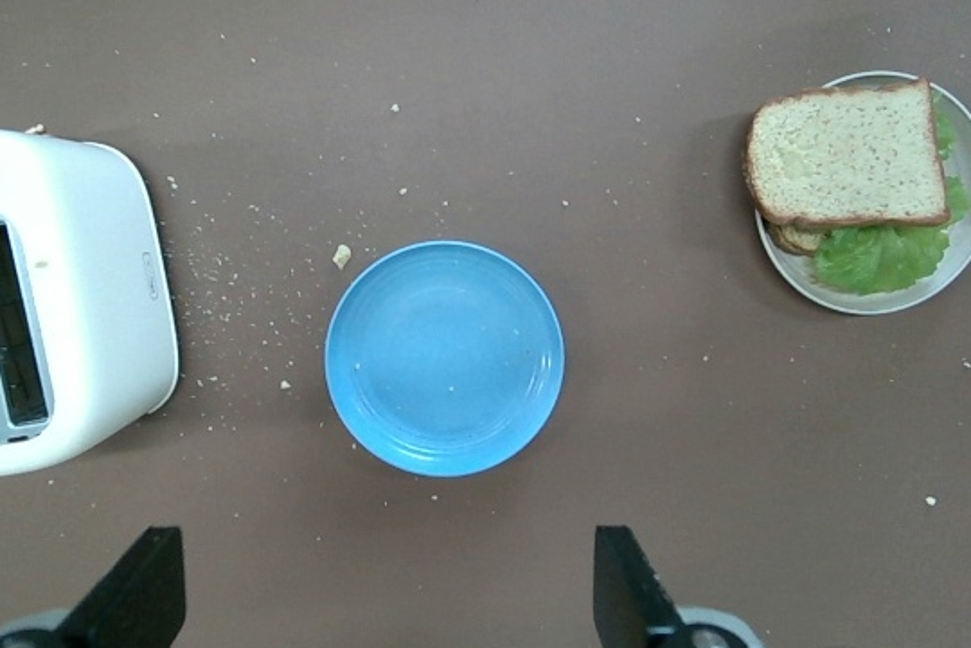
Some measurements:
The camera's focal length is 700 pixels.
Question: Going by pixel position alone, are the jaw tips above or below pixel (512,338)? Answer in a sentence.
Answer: The jaw tips appear below pixel (512,338) in the image.

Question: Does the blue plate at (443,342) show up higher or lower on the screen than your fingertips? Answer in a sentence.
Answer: In the image, the blue plate at (443,342) appears higher than the fingertips.

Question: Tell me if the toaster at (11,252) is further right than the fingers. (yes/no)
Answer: no

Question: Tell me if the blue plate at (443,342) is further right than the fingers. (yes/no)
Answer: yes

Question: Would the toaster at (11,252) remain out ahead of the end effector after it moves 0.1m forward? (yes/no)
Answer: yes

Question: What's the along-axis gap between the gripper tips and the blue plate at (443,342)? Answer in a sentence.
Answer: The fingertips would draw even with the blue plate at (443,342) after a forward move of 0.426m.

